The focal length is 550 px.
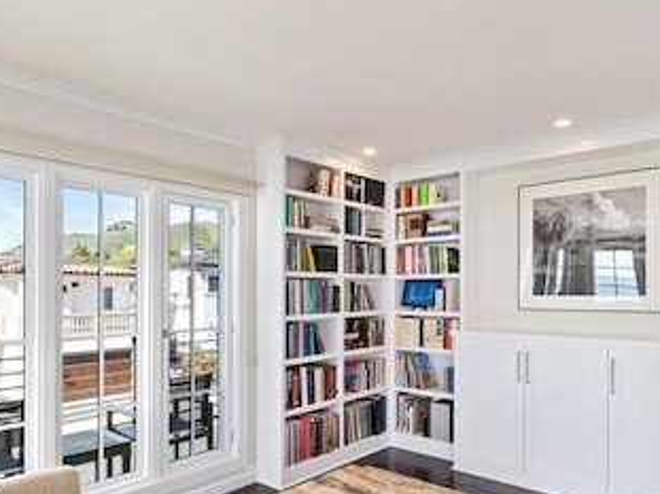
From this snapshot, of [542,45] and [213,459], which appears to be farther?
[213,459]

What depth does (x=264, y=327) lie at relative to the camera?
12.2 ft

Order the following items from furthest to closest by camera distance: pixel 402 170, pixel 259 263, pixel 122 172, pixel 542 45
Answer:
pixel 402 170
pixel 259 263
pixel 122 172
pixel 542 45

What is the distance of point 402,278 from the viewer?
465 centimetres

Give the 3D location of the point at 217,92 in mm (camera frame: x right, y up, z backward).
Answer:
(-594, 774, -2963)

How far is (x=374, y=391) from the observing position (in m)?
4.47

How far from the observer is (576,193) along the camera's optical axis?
4.03 metres

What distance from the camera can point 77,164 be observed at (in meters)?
2.84

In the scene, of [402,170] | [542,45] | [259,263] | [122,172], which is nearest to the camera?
[542,45]

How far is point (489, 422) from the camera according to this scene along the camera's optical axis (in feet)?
12.6

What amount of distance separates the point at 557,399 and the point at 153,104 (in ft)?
9.99

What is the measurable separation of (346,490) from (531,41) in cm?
207

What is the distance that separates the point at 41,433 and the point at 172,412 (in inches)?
32.2

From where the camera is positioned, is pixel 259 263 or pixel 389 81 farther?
pixel 259 263

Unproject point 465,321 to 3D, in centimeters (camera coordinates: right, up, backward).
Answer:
(101, -59, -424)

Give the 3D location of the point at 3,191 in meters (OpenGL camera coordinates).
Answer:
(-1.61, 0.26, -2.67)

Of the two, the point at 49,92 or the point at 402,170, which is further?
the point at 402,170

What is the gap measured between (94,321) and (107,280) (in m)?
0.24

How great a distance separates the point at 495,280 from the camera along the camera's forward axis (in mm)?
4343

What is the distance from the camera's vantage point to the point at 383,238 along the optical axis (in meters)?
4.73

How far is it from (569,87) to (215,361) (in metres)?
2.56

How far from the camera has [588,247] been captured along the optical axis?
12.9 ft

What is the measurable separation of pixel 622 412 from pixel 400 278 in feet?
6.28
